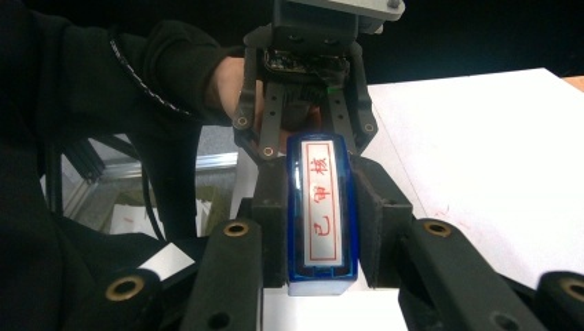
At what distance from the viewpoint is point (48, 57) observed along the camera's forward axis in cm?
26.9

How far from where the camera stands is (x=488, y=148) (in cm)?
36.0

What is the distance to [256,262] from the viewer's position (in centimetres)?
6.0

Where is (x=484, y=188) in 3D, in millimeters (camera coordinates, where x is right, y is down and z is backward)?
(205, 23, -315)

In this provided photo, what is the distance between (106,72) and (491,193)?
40.4 centimetres

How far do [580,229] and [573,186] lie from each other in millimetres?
59

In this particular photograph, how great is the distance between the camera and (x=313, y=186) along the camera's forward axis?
89 millimetres

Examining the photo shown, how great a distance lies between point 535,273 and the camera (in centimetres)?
24.4

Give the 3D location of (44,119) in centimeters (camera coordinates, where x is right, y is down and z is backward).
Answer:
(-23.2, -4.4, -27.9)

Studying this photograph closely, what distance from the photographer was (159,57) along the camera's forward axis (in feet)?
0.890

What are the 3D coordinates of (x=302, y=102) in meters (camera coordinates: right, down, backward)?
(0.007, -0.041, -0.192)

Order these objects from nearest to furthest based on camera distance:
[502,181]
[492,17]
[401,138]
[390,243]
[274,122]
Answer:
[390,243]
[274,122]
[502,181]
[401,138]
[492,17]

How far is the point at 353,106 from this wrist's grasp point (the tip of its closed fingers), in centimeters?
8.1

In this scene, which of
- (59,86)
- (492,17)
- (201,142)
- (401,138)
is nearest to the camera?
(59,86)

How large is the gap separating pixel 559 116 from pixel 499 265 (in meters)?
0.271

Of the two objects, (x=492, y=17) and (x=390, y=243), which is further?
(x=492, y=17)

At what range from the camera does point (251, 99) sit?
0.544ft

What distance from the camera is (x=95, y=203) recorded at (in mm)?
1335

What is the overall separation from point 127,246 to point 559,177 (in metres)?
0.474

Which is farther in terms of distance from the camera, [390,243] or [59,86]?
[59,86]

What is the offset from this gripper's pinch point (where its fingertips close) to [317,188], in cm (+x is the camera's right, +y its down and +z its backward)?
(-0.1, -0.2, 2.4)

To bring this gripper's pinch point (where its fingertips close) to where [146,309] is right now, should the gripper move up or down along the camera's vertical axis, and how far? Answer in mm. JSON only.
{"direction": "down", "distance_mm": 18}

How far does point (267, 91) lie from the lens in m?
0.172

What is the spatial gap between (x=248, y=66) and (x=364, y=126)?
7.6 centimetres

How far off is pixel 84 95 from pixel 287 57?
23.0 centimetres

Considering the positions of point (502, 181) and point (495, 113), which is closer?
point (502, 181)

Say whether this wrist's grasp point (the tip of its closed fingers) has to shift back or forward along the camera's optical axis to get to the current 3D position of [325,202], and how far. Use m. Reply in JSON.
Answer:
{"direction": "back", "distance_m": 0.025}
